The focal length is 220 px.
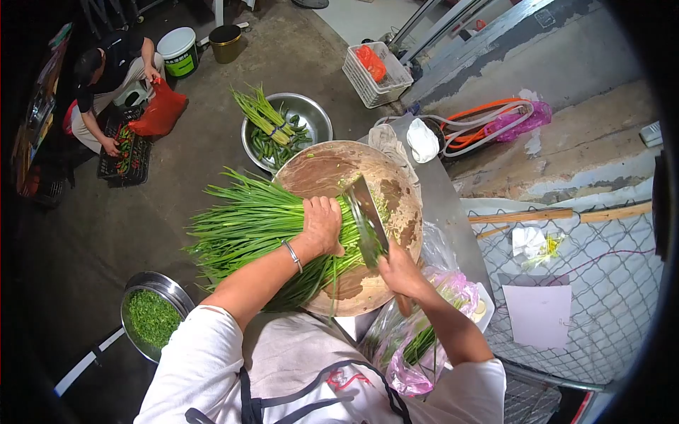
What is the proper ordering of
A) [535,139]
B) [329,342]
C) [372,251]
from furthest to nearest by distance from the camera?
[535,139] → [372,251] → [329,342]

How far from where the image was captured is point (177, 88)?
1.100 metres

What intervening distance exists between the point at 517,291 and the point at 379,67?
167.0cm

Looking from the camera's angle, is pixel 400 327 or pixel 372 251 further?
pixel 400 327

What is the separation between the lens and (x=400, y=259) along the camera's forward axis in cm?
38.7

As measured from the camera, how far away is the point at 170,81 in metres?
0.983

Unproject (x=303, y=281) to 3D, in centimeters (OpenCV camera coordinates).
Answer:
(-7.4, 16.9, 47.5)

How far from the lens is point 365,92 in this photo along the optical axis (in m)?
1.506

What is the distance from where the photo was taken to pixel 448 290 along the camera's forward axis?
21.80 inches

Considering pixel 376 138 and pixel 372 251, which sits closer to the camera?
pixel 372 251

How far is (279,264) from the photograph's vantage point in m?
0.325

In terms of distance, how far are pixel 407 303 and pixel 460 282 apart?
0.948 feet

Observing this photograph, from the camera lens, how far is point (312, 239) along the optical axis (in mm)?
392

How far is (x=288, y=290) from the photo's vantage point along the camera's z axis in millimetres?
466

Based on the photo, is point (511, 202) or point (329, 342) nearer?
point (329, 342)

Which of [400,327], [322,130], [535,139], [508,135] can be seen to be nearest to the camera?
[400,327]

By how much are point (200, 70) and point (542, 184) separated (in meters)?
2.145

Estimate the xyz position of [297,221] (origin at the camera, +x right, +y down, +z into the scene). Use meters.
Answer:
(-0.081, 0.030, 0.455)

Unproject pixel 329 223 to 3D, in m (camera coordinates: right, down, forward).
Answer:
(-0.014, 0.033, 0.434)

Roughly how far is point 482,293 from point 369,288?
0.543 m

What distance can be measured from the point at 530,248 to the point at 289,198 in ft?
3.206

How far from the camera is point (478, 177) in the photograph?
0.953m

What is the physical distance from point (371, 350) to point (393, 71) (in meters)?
1.873
